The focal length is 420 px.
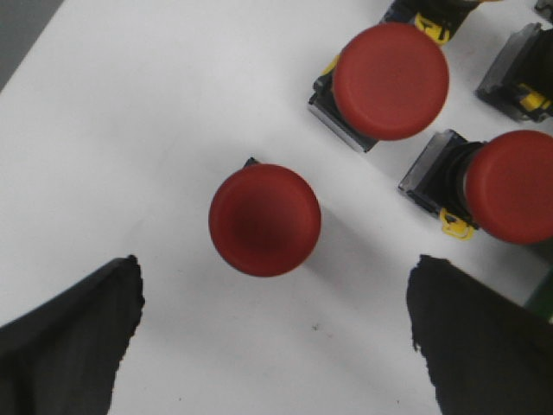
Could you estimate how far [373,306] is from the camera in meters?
0.220

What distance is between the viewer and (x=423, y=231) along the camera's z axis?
0.219 meters

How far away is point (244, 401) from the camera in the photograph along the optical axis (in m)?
0.222

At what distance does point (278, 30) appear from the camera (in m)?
0.212

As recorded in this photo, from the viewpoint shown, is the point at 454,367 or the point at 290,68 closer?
the point at 454,367

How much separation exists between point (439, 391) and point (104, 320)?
76 millimetres

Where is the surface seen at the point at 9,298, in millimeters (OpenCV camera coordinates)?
(-136, 56, 217)

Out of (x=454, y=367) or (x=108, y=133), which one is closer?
(x=454, y=367)

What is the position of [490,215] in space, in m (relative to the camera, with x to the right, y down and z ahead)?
(0.071, 0.009, 0.143)

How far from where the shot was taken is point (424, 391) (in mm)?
223

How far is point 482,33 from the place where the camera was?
8.44 inches

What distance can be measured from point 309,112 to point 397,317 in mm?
115

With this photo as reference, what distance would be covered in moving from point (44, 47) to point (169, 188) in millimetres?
92

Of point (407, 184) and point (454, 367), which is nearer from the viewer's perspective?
point (454, 367)

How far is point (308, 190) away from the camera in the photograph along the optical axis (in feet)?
0.471

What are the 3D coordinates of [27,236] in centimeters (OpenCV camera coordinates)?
(-12.6, 2.4, 21.5)

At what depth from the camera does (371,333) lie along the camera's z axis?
0.725ft

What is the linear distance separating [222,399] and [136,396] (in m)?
0.045

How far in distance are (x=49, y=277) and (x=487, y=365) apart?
0.681 feet

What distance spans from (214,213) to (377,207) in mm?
104

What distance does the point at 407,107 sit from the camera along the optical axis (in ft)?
0.460
